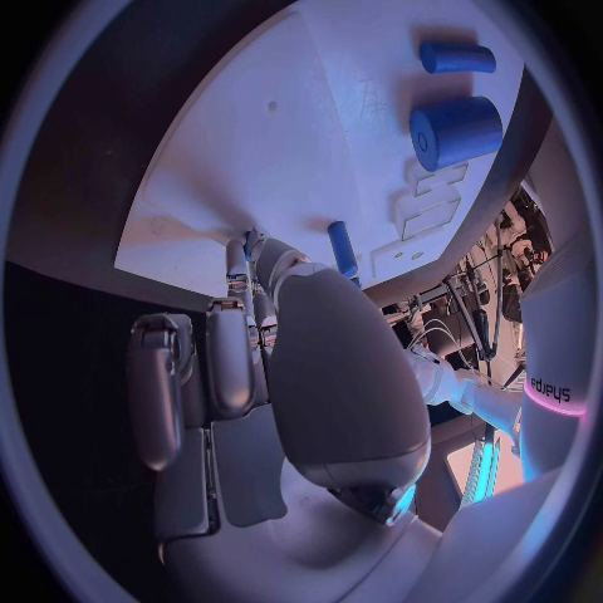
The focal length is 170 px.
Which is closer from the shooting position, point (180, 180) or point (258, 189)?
point (180, 180)

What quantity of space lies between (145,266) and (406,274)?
1.589ft

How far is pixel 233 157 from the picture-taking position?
0.266ft

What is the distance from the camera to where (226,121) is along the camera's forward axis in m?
0.063

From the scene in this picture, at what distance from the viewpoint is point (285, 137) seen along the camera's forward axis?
7.8cm

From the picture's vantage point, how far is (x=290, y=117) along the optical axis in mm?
69

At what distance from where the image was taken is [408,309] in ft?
4.798

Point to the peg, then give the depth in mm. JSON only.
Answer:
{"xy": [342, 246], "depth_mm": 131}

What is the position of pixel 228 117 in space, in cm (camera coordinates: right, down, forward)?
(-3.4, -7.3, 6.1)

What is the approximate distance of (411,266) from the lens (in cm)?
29.7

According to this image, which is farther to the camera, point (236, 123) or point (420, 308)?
point (420, 308)

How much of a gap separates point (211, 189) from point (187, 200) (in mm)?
20

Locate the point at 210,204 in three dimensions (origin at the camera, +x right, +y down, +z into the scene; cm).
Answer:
(-6.2, -5.5, 10.5)

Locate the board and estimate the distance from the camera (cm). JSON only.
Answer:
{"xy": [290, 126], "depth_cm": 7.3}

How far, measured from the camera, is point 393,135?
0.080 metres

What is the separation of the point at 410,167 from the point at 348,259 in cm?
8.3

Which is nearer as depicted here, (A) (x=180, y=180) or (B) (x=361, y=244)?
(A) (x=180, y=180)

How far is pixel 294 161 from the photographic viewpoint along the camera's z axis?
93mm

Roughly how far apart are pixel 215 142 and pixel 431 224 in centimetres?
20.6
